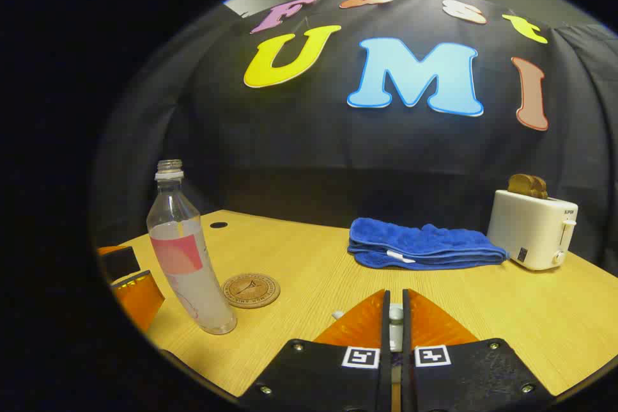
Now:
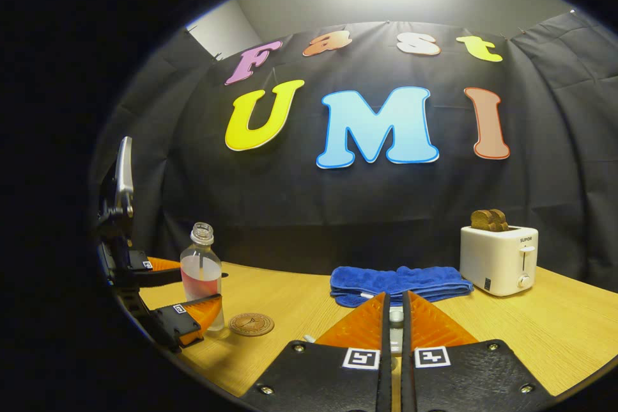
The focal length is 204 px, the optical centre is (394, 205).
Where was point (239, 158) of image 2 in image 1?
[257, 97]
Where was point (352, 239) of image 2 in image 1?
[376, 189]
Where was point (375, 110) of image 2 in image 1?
[418, 59]
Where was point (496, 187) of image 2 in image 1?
[531, 158]
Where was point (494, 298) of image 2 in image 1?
[527, 272]
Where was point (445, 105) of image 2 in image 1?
[491, 67]
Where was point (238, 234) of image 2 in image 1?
[244, 175]
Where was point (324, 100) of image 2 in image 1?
[362, 44]
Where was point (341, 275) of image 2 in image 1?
[362, 228]
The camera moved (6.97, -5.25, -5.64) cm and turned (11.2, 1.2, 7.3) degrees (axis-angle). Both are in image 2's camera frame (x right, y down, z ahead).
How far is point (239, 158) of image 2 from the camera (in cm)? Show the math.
In image 1: (257, 97)
Lens distortion: too large to triangulate
Depth by eye: about 59.1 cm
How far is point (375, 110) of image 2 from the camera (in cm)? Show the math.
In image 1: (418, 59)
Lens distortion: too large to triangulate
Depth by eye: about 62.9 cm
